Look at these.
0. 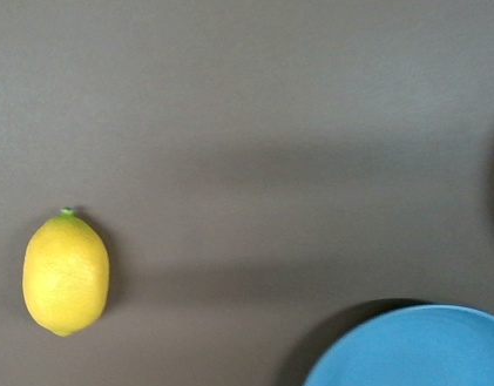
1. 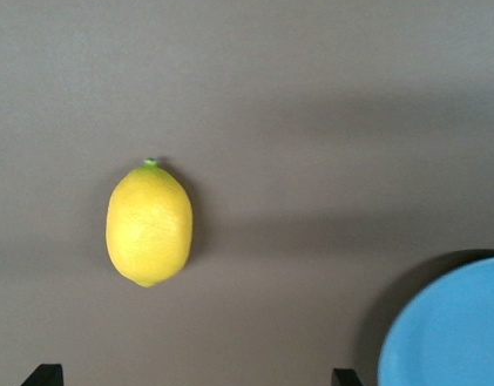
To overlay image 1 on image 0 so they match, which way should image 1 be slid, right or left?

left

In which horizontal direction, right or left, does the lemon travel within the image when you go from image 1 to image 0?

left

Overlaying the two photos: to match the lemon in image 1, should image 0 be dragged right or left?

right

